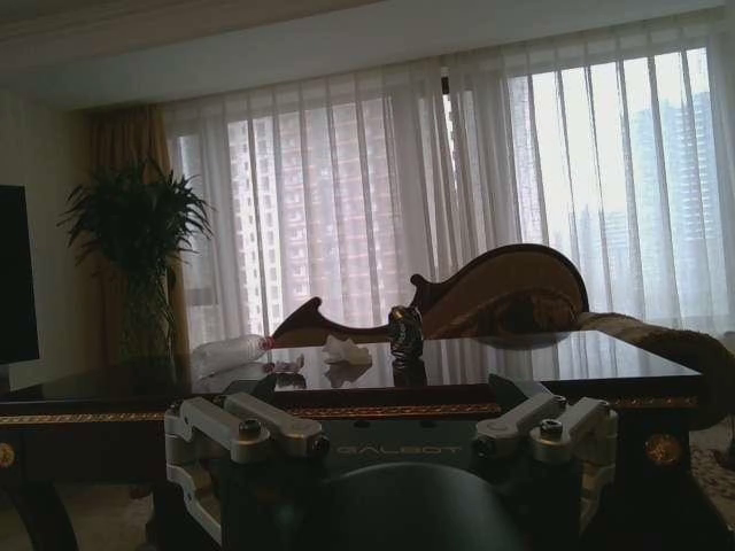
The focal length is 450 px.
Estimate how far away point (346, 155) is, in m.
2.939
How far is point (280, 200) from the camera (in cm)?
301.8
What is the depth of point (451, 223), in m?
2.826
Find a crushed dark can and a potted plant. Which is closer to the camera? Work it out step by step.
Crushed dark can: pixel (404, 318), depth ~ 80.3 cm
Potted plant: pixel (139, 215), depth ~ 231.5 cm
Compare the depths: 80.3 < 231.5
Answer: crushed dark can
